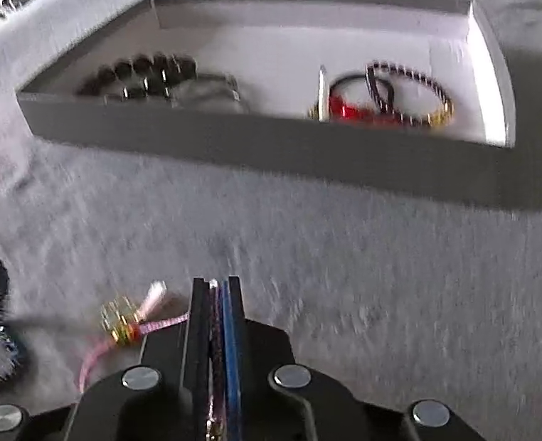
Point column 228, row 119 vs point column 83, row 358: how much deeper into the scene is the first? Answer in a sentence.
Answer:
My estimate is 0.050 meters.
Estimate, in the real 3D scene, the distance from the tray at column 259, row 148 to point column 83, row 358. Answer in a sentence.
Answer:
The distance is about 0.126 meters.
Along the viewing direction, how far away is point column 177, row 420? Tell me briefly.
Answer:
About 0.073 meters.
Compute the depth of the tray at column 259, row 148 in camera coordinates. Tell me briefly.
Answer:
Maybe 0.211 meters.
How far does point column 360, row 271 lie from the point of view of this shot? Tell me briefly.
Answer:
Looks like 0.177 meters.
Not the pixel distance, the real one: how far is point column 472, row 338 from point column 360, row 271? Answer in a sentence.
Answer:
My estimate is 0.054 meters.
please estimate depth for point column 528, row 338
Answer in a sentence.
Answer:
That's 0.145 meters.
